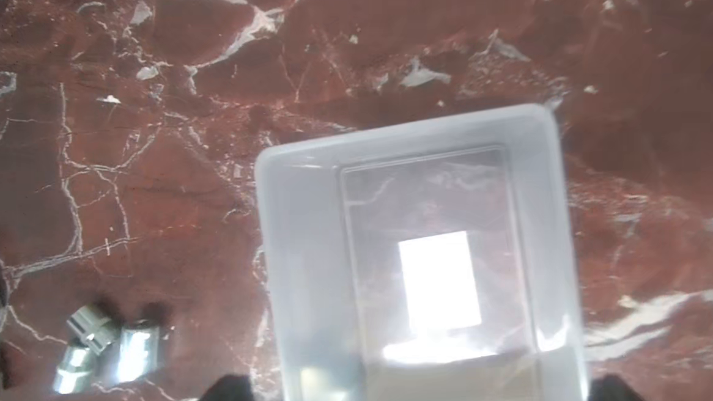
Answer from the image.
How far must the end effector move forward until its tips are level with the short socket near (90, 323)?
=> 0.103 metres
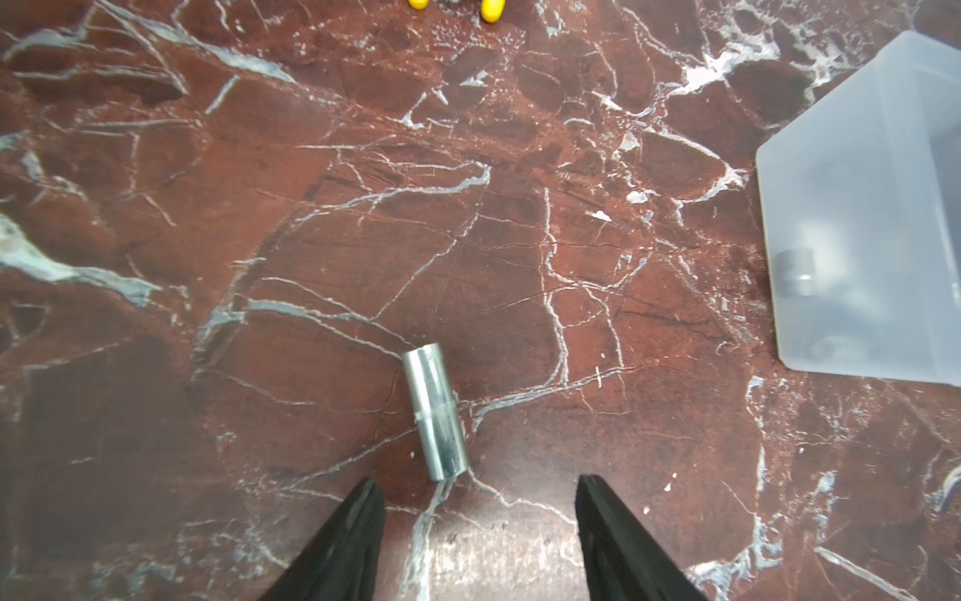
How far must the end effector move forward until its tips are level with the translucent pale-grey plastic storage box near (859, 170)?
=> 0.106 metres
